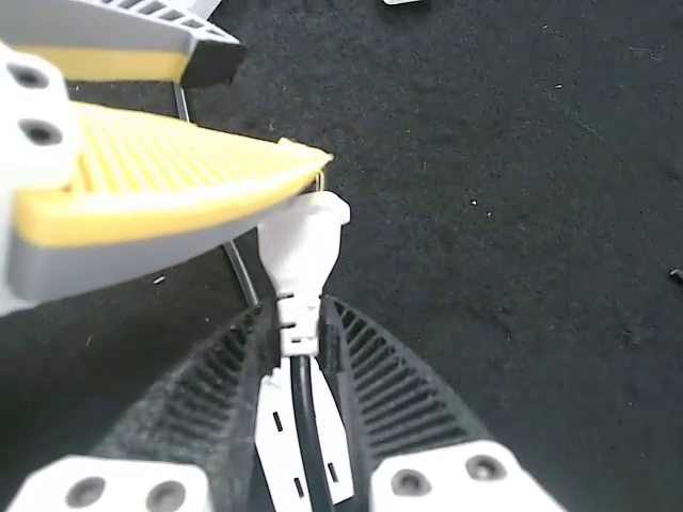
the spot at 591,98 z-depth: 26 centimetres.
the held plug seen at 305,228 z distance from camera: 13 centimetres.
d_depth(the spot at 596,267, the spot at 146,317): 4 centimetres.
